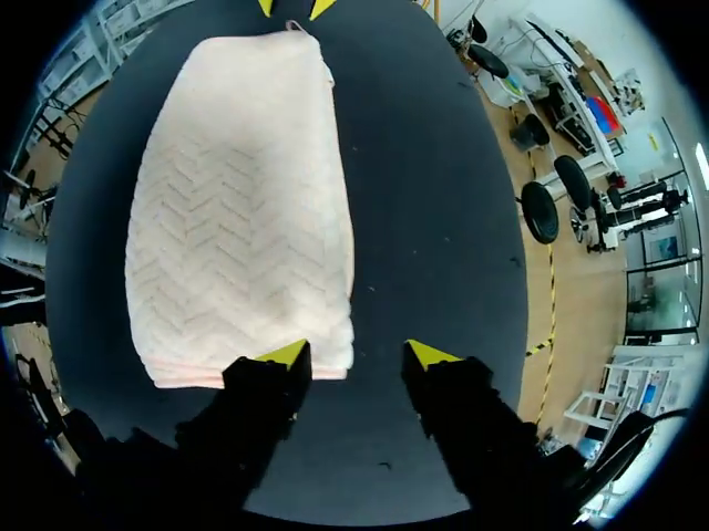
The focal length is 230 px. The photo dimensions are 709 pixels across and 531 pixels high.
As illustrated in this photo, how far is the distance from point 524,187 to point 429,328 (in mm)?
987

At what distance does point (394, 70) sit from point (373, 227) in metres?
0.240

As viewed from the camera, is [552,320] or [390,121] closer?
[390,121]

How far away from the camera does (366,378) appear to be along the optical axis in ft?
0.592

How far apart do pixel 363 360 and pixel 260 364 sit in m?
0.120

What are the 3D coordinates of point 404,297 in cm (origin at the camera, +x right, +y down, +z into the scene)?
(3.9, 3.0, 19.8)

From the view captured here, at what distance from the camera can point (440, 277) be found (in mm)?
208

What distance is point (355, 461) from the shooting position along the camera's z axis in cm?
16.6

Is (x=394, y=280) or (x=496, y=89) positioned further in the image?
(x=496, y=89)

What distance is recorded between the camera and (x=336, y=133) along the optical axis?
192mm

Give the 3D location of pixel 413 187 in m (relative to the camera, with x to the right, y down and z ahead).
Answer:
(0.052, -0.073, 0.214)

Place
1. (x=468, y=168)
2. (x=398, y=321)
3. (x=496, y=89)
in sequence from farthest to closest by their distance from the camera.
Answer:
(x=496, y=89) > (x=468, y=168) > (x=398, y=321)

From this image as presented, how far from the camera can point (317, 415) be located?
0.167 m

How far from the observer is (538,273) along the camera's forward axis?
119.3 cm

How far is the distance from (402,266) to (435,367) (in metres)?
0.128

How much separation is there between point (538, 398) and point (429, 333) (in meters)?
1.803

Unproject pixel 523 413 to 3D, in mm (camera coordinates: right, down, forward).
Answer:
(1130, 1041, 1056)

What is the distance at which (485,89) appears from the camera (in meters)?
1.198

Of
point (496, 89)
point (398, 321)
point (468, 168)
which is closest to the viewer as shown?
point (398, 321)

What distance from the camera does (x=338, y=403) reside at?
0.565 feet

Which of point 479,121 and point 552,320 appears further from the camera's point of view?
point 552,320

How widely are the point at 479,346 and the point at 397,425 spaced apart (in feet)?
0.378

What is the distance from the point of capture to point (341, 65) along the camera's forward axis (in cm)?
22.0
